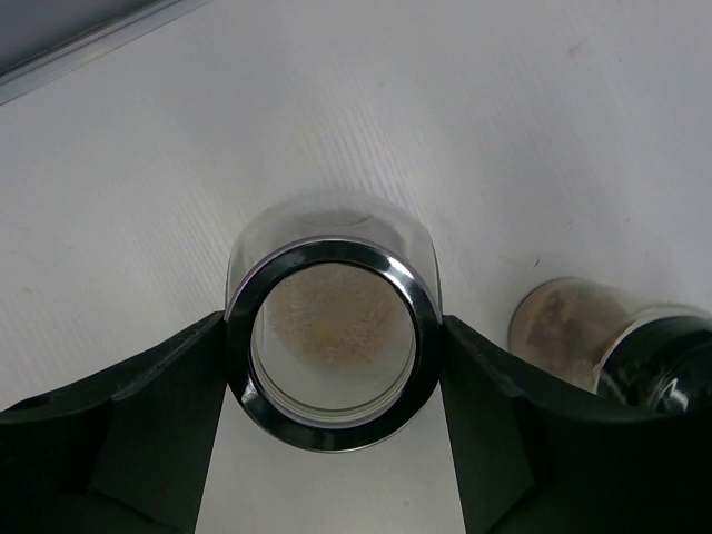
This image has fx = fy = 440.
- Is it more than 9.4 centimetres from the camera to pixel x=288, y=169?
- Yes
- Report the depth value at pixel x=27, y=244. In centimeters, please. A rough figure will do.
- About 23 centimetres
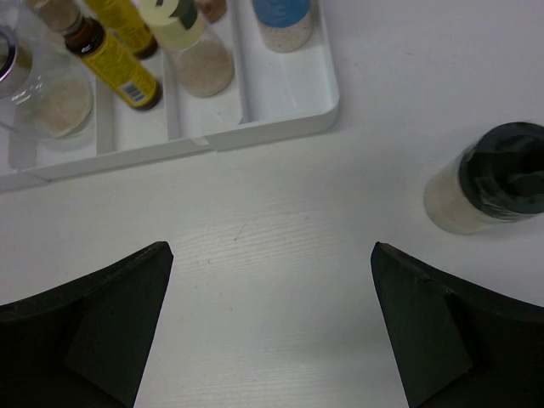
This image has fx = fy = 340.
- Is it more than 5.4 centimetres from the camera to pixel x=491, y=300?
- Yes
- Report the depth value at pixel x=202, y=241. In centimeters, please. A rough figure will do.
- About 34 centimetres
